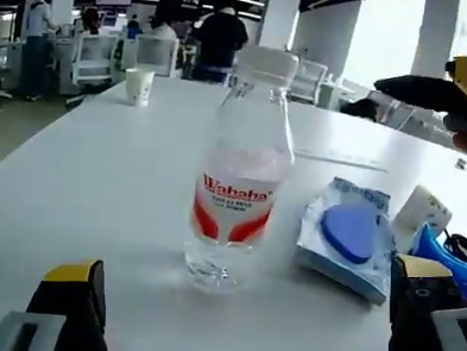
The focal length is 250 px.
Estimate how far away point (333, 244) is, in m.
0.250
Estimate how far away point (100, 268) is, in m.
0.095
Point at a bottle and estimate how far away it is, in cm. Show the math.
Pixel: (237, 171)
Edges: (205, 157), (283, 181)
Size in pixels = √((283 - 205)² + (181 - 157)²) = 82 px
True size ≈ 4.5 cm
Distance = focal length × true size / size in pixels = 250 × 4.5 / 82 = 13.7 cm
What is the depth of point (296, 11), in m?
5.119
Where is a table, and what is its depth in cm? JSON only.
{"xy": [71, 208], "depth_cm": 21.6}
